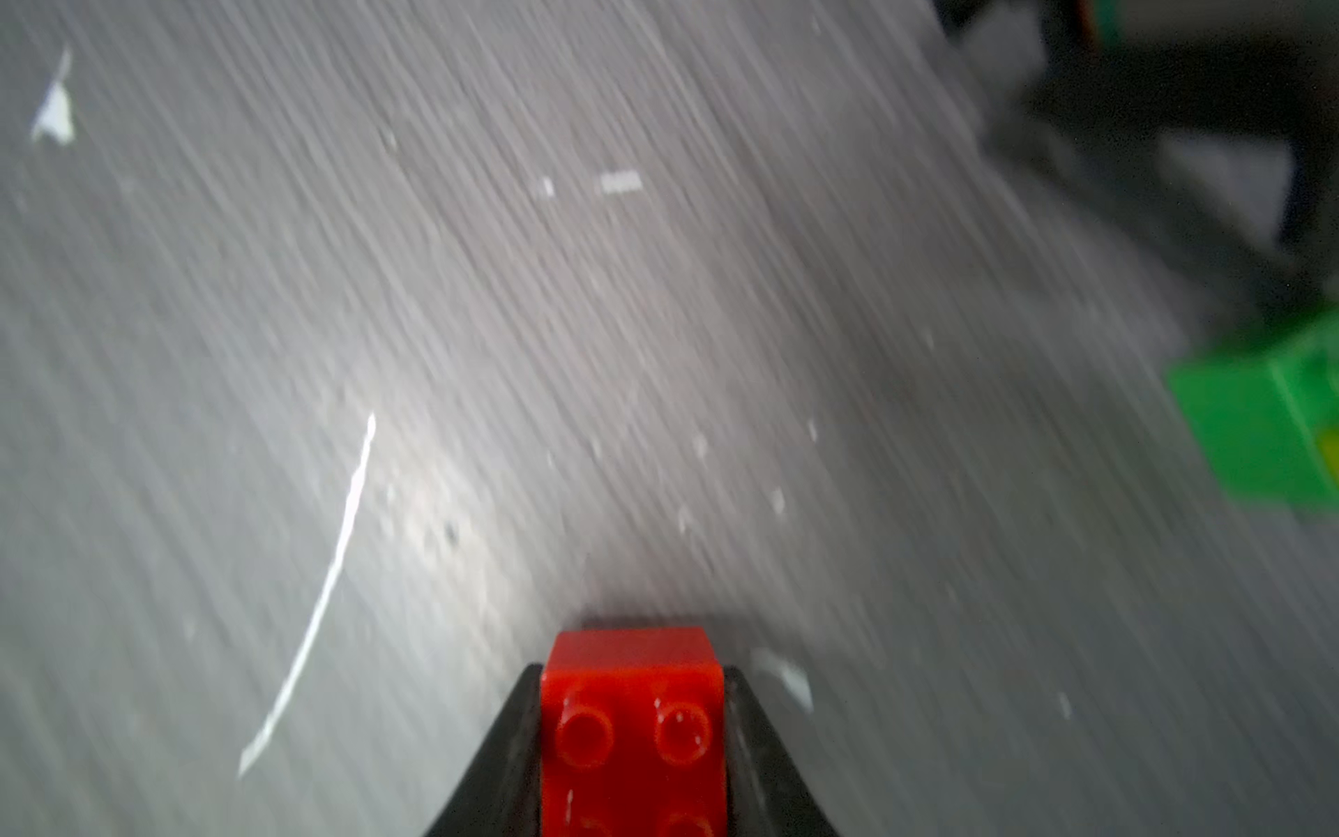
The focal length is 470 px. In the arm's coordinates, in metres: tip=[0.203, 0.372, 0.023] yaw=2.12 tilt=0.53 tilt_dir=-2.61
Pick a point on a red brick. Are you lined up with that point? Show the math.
Red brick: at (630, 725)
Going straight down, the gripper lands at: (654, 688)
Offset right in the picture ~ -0.004 m
Offset up in the picture ~ 0.003 m
Picture right, in the arm's axes = (cos(yaw), sin(yaw)) = (cos(2.12), sin(2.12)) = (-0.522, 0.853)
Picture up, in the arm's axes = (-sin(yaw), cos(yaw)) = (-0.853, -0.522)
Move = offset right * picture right + offset up * picture up = -0.004 * (-0.522, 0.853) + 0.003 * (-0.853, -0.522) = (0.000, -0.005) m
Target = tip + move = (0.203, 0.372) + (0.000, -0.005) = (0.203, 0.367) m
Distance to move = sqrt(0.000**2 + (-0.005)**2) = 0.005 m
Lined up (within 0.02 m)? 0.005 < 0.02, so yes
